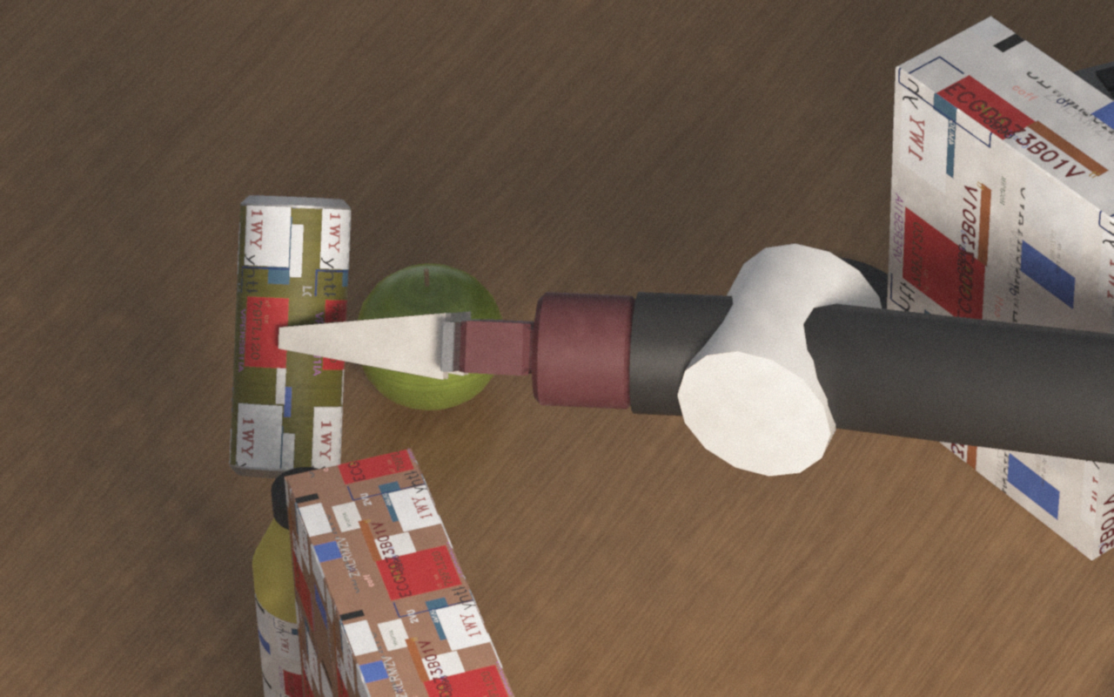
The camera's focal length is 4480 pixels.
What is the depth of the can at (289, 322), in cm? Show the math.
Actual size ~ 13.0 cm
Opposite edges: (284, 471), (295, 197)
Size in pixels = sqrt((295 - 284)**2 + (471 - 197)**2) = 274 px
Depth = focal length * actual size / size in pixels = 4480 * 13.0 / 274 = 212.6 cm
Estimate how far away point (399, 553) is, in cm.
192.9
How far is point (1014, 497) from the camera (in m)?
2.246
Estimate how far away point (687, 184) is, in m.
2.438
